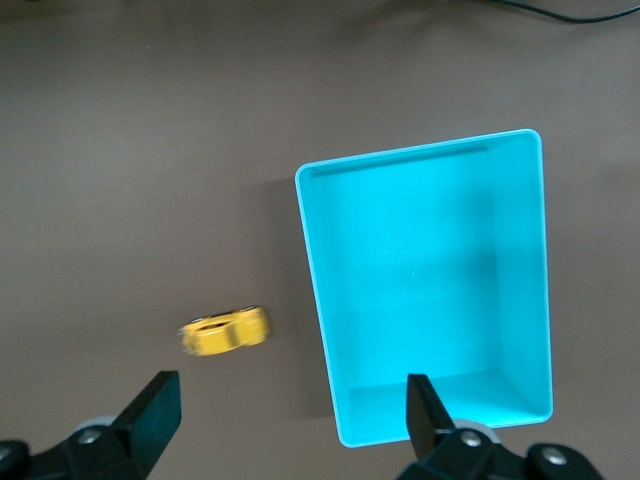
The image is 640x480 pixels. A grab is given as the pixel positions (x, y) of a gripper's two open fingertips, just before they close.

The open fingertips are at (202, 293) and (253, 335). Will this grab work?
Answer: No

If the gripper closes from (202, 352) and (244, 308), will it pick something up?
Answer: No

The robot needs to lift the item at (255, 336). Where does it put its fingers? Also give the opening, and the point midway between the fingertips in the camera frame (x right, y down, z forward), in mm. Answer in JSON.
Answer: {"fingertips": [[223, 354], [224, 305]], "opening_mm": 67, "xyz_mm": [-124, 112, 490]}

